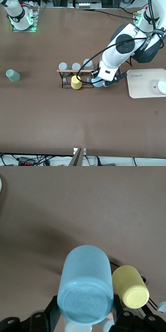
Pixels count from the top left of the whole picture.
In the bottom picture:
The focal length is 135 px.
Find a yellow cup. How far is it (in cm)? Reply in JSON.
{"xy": [130, 286], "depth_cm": 27.9}
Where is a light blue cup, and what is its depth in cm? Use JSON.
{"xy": [85, 282], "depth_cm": 13.7}
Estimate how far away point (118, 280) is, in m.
0.32
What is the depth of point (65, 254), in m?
0.40
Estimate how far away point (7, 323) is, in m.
0.10
